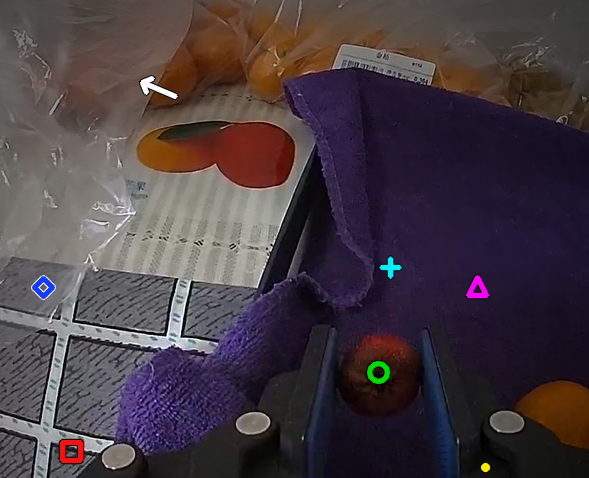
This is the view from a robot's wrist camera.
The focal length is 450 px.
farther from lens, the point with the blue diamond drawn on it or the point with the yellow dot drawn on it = the point with the blue diamond drawn on it
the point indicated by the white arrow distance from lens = 7.1 inches
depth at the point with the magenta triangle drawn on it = 6.7 inches
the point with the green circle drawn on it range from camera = 4.0 inches
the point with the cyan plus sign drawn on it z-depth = 6.8 inches
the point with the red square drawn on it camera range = 4.7 inches
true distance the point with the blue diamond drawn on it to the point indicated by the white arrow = 3.7 inches
